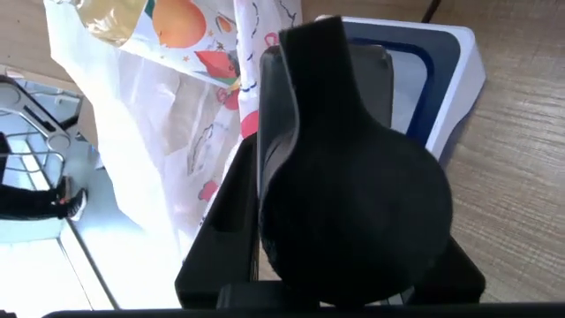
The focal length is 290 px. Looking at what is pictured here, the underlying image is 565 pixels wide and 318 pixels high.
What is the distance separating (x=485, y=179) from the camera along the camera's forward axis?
16.8 cm

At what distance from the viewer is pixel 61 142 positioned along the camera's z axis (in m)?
1.604

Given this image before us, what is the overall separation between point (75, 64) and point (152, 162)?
0.106 m

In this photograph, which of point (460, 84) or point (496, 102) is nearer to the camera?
point (460, 84)

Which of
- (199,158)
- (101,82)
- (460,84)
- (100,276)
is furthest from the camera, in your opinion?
(100,276)

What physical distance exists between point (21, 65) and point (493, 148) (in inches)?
28.00

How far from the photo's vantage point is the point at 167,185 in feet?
0.852

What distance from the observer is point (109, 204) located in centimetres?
199.4

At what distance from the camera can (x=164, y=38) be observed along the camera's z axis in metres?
0.213

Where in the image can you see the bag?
(168, 132)

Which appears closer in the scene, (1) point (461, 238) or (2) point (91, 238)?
(1) point (461, 238)

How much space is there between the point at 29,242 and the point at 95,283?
2.702ft

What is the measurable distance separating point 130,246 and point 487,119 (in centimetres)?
199.7

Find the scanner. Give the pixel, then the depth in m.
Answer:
(455, 79), 0.122 m

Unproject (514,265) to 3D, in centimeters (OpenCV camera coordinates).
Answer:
(12.7, 5.9, 15.7)

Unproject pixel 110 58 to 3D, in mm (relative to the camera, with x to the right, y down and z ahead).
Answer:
(-155, -90, 259)

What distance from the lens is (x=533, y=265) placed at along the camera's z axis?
153 mm

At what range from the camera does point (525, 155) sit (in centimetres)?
15.9

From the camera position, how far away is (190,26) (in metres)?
0.220
